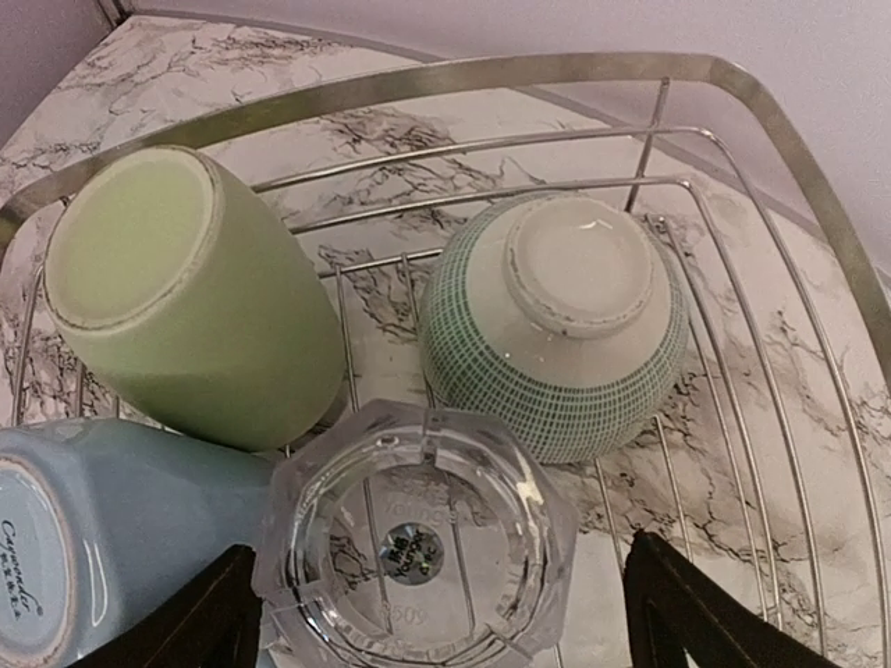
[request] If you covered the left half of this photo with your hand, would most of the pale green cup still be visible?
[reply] no
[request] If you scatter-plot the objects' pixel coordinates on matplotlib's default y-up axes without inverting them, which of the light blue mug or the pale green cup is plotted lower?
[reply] the pale green cup
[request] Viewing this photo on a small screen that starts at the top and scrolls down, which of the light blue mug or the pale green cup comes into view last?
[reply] the light blue mug
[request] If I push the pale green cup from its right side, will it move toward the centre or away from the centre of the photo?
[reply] away from the centre
